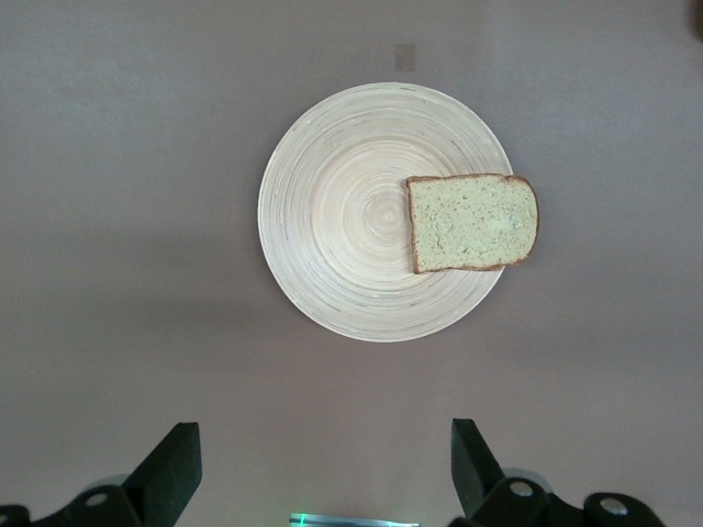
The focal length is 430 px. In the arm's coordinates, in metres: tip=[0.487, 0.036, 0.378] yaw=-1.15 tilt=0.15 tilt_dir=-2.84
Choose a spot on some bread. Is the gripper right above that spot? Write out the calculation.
Bread: at (475, 222)
Going straight down, the gripper lands at: (351, 247)
Gap right in the picture ~ 0.142 m
Gap up in the picture ~ 0.033 m
Picture right, in the arm's axes = (cos(yaw), sin(yaw)) = (cos(-1.15), sin(-1.15)) = (0.408, -0.913)
Picture up, in the arm's axes = (-sin(yaw), cos(yaw)) = (0.913, 0.408)
Move = gap right * picture right + gap up * picture up = 0.142 * (0.408, -0.913) + 0.033 * (0.913, 0.408) = (0.088, -0.116) m
New position = tip + move = (0.487, 0.036) + (0.088, -0.116) = (0.575, -0.080) m
Distance to move = sqrt(0.088**2 + (-0.116)**2) = 0.146 m
Lined up (within 0.02 m)? 0.146 >= 0.02, so no
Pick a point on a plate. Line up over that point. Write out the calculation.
Plate: at (333, 194)
Going straight down, the gripper lands at: (351, 247)
Gap right in the picture ~ -0.021 m
Gap up in the picture ~ 0.064 m
Picture right, in the arm's axes = (cos(yaw), sin(yaw)) = (cos(-1.15), sin(-1.15)) = (0.408, -0.913)
Picture up, in the arm's axes = (-sin(yaw), cos(yaw)) = (0.913, 0.408)
Move = gap right * picture right + gap up * picture up = -0.021 * (0.408, -0.913) + 0.064 * (0.913, 0.408) = (0.050, 0.045) m
New position = tip + move = (0.487, 0.036) + (0.050, 0.045) = (0.537, 0.081) m
Distance to move = sqrt(0.050**2 + 0.045**2) = 0.067 m
Already lined up (within 0.02 m)? 0.067 >= 0.02, so no
